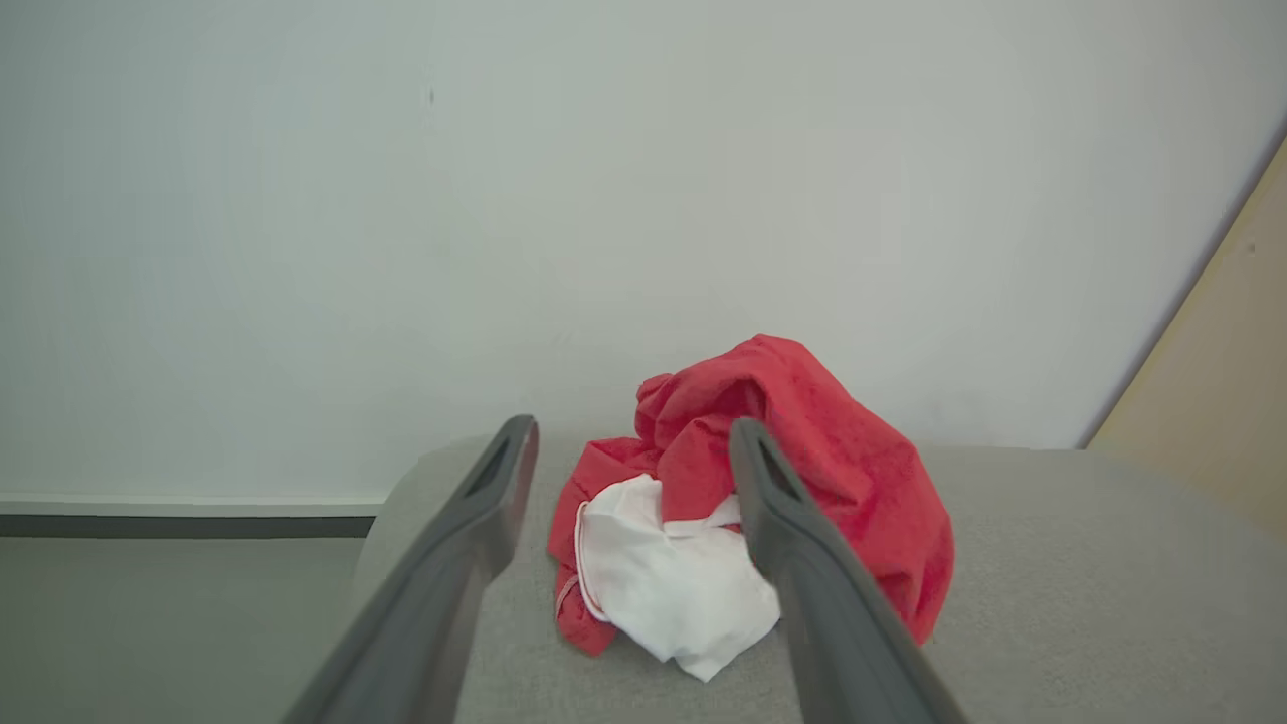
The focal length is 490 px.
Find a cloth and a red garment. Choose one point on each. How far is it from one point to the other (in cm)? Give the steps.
Cloth: at (672, 584), depth ≈ 23.7 cm
Red garment: at (766, 383), depth ≈ 24.3 cm
Difference across the image ≈ 10.9 cm
Depth difference = 24.3 - 23.7 = 0.6 cm
Total distance = sqrt(difference across the image^2 + depth difference^2) = sqrt(10.9^2 + 0.6^2) = 10.9 cm
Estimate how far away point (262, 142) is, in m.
0.47
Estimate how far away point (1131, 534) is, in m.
0.42
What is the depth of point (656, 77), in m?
0.52
